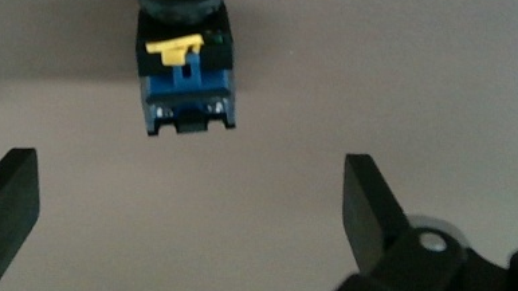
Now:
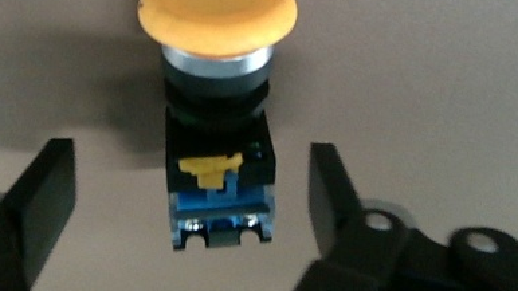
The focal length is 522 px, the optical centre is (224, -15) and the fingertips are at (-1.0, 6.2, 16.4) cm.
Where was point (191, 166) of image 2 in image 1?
[155, 44]
